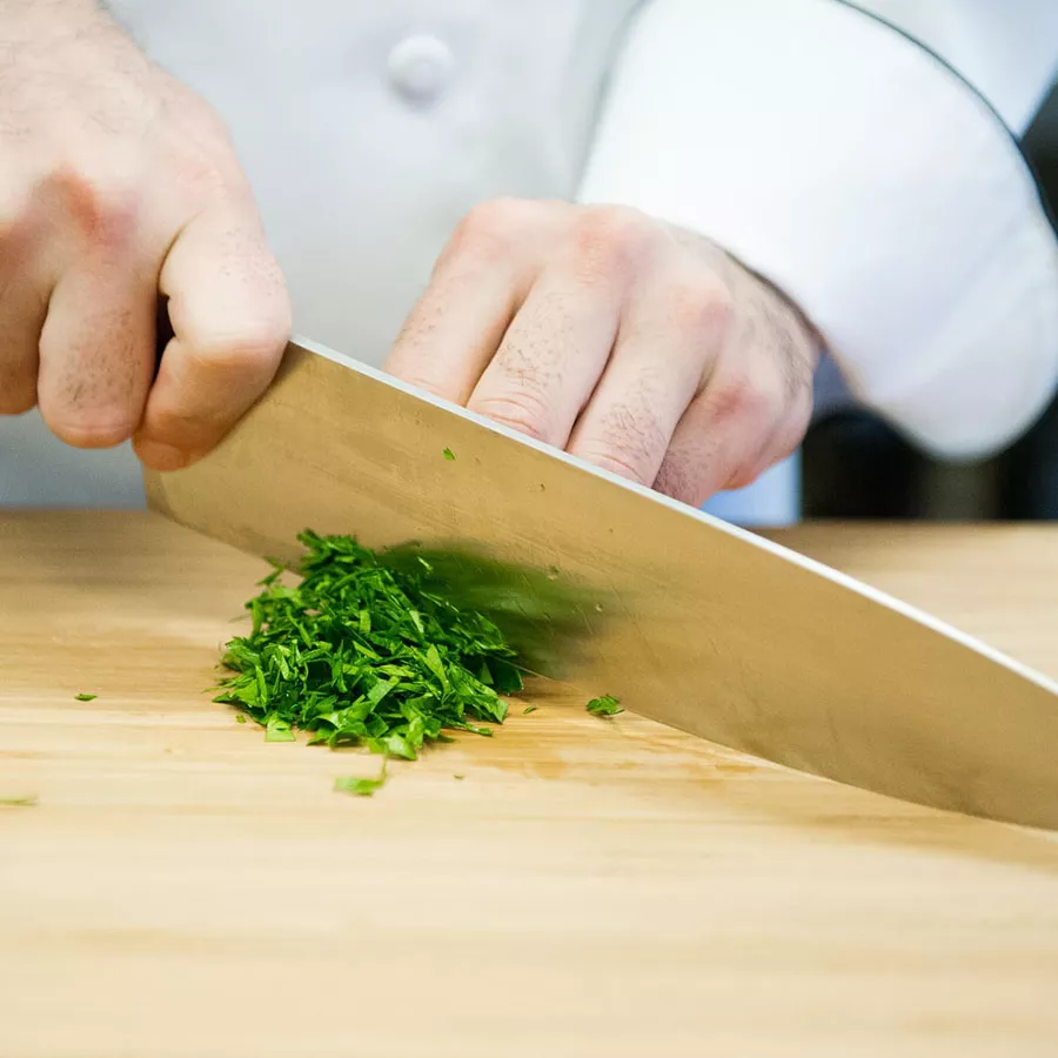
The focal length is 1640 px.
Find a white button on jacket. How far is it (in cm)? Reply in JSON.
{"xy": [421, 67], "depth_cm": 37.2}
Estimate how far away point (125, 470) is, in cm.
40.7
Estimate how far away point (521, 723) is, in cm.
25.2
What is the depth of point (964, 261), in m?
0.389
